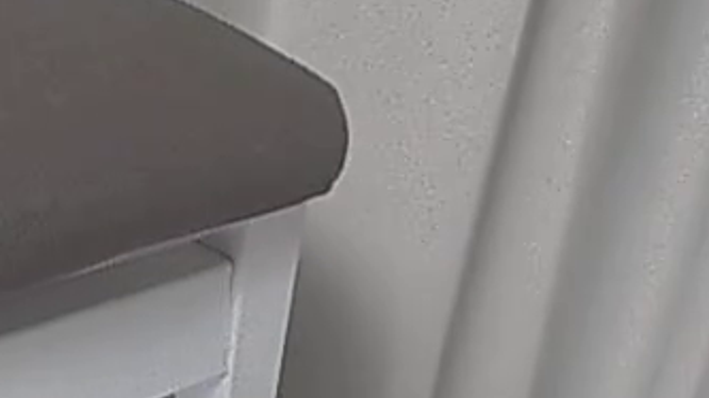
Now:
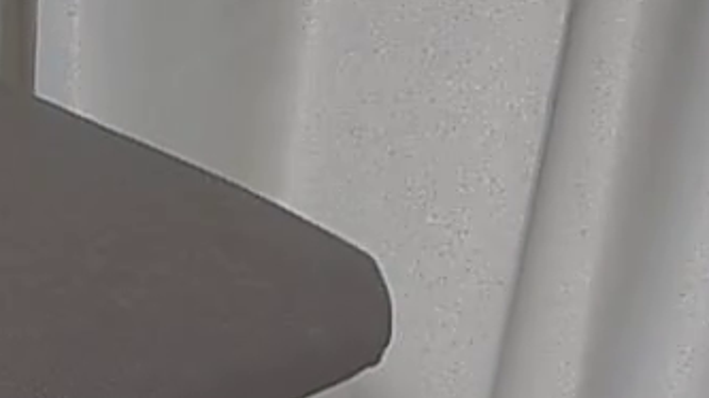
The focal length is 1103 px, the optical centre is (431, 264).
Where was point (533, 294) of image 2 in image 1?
[519, 173]
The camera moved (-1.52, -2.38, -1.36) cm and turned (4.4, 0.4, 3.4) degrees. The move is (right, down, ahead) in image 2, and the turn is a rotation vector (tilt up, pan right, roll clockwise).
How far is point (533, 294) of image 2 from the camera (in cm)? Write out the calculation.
Same point in image 1: (519, 173)
Lens distortion: small
Without the rotation = (519, 173) rotated by (-4.4, -0.4, -3.4) degrees = (508, 253)
Shift in y = 253 - 294 = -41 px
Pixels from centre = 253 - 264 = -11 px
Depth = (focal length · move down - pixels from centre · move ahead) / shift = (1103 · (-2.38) - (-11) · (-1.36)) / (-41) = (-2625.14 - 14.96) / (-41) = -2640.1 / (-41) = 64.4 cm
